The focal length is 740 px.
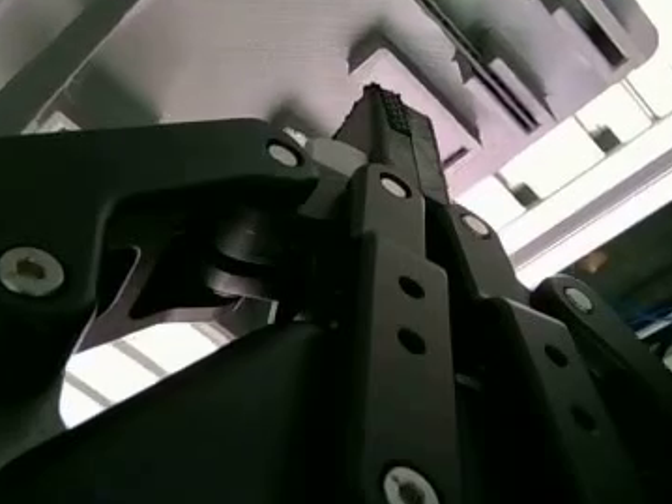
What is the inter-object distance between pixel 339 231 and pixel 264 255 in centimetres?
1.4

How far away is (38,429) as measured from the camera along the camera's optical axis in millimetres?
76

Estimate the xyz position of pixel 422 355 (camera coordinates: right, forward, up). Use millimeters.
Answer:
(10, 86, -12)

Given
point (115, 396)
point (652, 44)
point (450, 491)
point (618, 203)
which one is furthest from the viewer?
point (115, 396)

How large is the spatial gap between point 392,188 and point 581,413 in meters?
0.049

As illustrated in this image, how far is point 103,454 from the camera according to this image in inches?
2.59

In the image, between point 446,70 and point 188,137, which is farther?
point 446,70

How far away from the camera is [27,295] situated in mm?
73

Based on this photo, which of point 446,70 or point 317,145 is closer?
point 317,145

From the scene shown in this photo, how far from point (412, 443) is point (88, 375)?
0.345 meters

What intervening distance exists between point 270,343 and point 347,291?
1.4 centimetres

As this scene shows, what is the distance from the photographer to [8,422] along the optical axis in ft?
0.247

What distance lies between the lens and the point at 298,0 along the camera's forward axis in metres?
0.258

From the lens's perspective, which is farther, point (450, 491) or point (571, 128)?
point (571, 128)

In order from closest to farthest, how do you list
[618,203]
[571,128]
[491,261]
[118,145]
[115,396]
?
[118,145], [491,261], [571,128], [618,203], [115,396]

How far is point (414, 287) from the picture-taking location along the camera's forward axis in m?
0.099

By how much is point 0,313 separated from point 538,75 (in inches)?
9.42

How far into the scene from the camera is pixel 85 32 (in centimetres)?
20.2

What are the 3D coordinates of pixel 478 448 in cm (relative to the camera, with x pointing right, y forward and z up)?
(1.6, 8.8, -2.2)

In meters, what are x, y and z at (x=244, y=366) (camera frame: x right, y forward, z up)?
(-0.010, 0.082, -0.012)

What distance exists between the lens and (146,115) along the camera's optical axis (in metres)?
0.283

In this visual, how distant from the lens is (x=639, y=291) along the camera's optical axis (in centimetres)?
138.9
